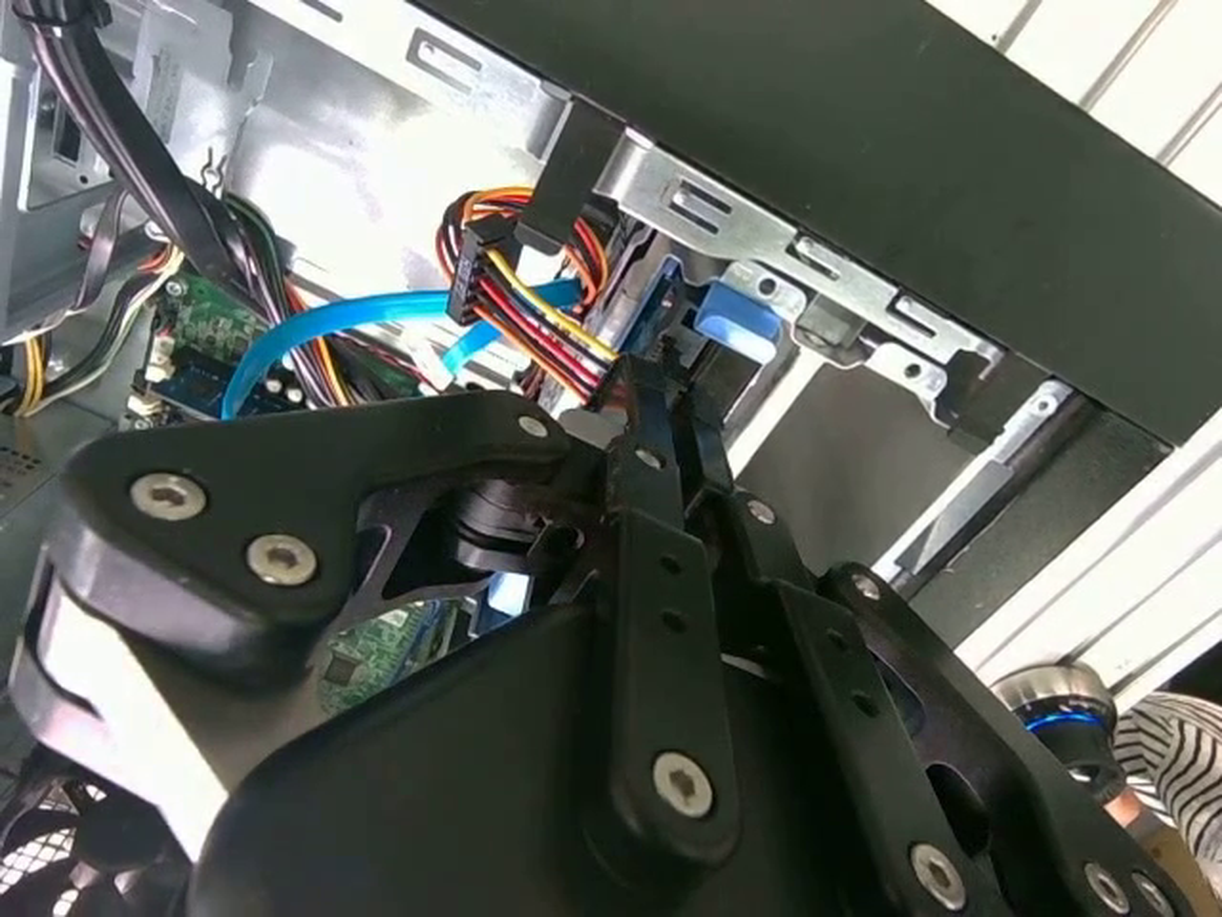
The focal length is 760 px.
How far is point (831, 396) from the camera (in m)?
0.278
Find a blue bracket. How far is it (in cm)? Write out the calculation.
Location: (736, 325)
Endpoints: (701, 303), (776, 342)
Size in pixels = sqrt((776 - 701)**2 + (342 - 303)**2) = 85 px
Physical size ~ 1.7 cm
Distance = focal length * physical size / size in pixels = 760 * 1.7 / 85 = 15.2 cm
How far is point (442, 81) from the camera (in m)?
0.122
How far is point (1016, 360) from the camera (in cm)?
14.1
